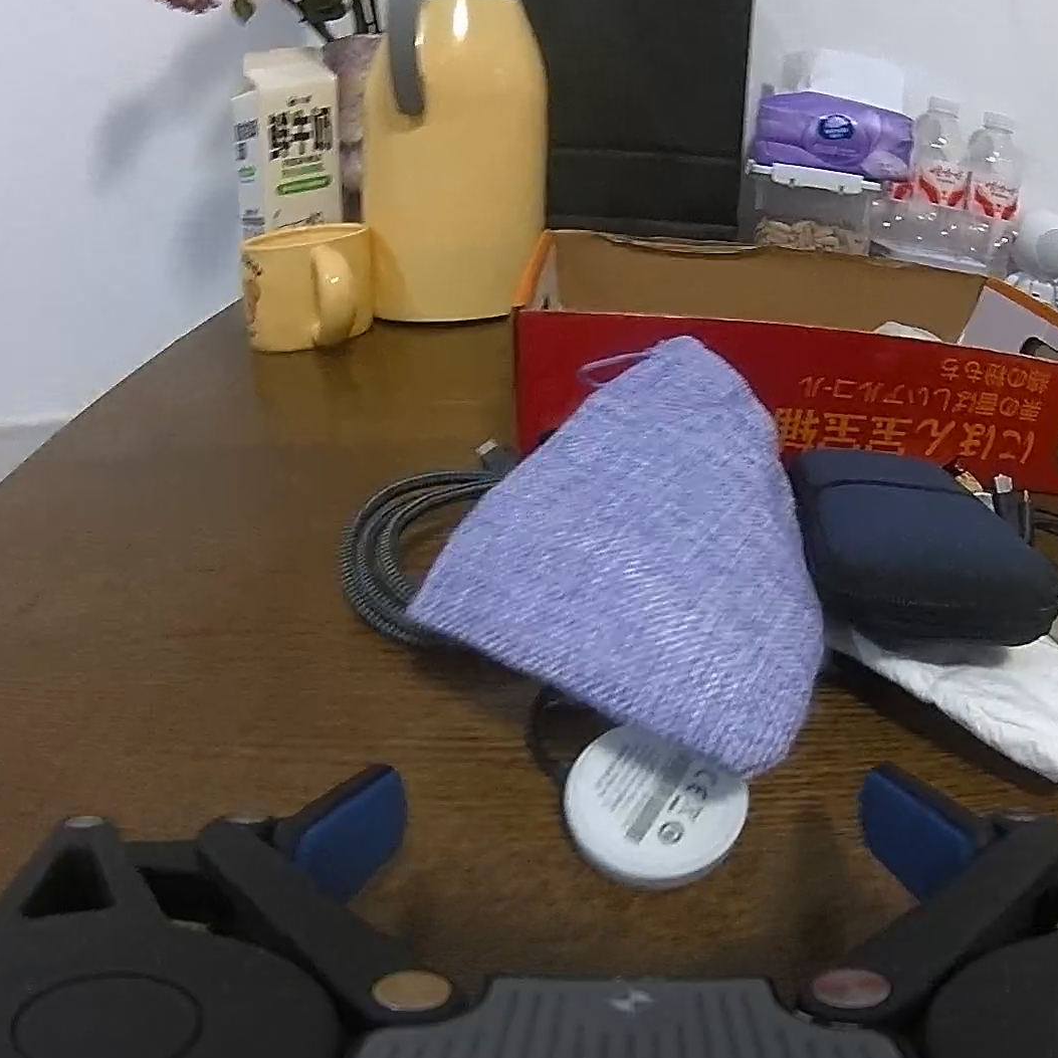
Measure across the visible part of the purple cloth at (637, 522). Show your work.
Real span ~ 8.7 cm
Opposite edges: (518, 465), (820, 610)
Span in the image = sqrt((820 - 518)**2 + (610 - 465)**2) = 335 px
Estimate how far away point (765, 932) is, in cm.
15.0
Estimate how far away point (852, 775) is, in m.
0.190
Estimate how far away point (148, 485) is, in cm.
30.3
